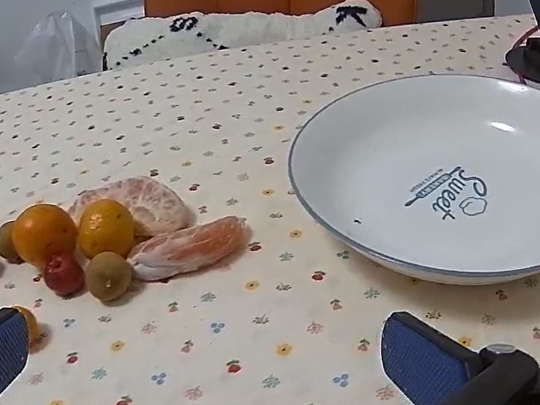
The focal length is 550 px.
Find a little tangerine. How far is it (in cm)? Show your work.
Location: (44, 229)
Endpoints: (28, 207), (55, 255)
Apparent span = √((55 − 28)² + (255 − 207)²) = 55 px
Physical span ≈ 3.6 cm
Distance from the camera = focal length × physical span / apparent span = 550 × 3.6 / 55 = 36.0 cm
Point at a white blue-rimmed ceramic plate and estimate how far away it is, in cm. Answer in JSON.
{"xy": [459, 179], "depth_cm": 33.5}
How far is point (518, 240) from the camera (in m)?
0.28
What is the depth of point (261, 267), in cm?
31.9
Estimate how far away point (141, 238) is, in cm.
36.0
